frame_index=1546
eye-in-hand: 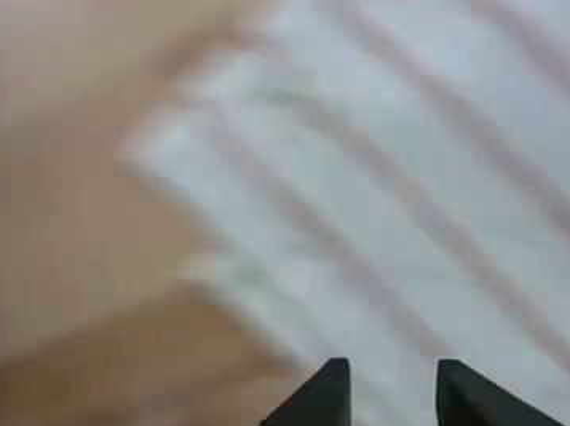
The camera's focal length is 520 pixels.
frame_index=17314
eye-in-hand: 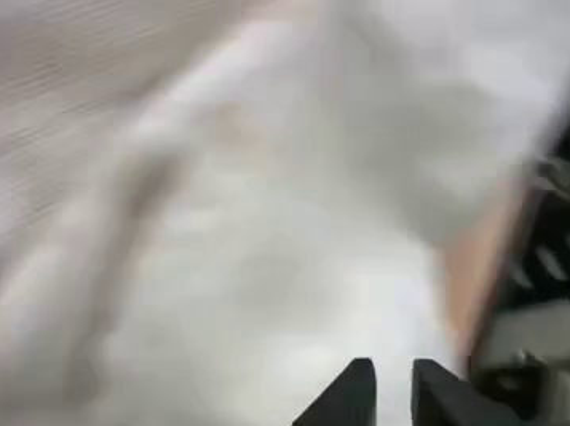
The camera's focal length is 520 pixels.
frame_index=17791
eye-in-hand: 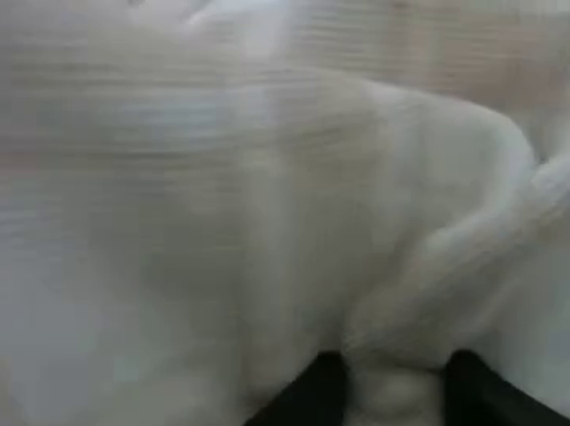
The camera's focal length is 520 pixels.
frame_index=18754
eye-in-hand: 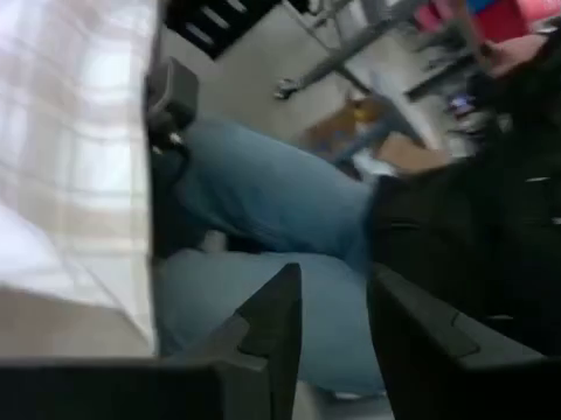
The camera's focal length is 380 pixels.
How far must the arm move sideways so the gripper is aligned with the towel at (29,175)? 162mm left.
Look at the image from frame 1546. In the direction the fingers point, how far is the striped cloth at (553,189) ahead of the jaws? Approx. 92mm.
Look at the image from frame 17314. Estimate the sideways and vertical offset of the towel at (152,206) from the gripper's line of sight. 69mm left; 26mm up.
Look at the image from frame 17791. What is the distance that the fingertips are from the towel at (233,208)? Approx. 49mm.
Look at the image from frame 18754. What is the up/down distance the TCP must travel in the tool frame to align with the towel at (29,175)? 4mm up.
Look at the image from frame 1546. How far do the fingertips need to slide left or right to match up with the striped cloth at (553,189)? 64mm right.
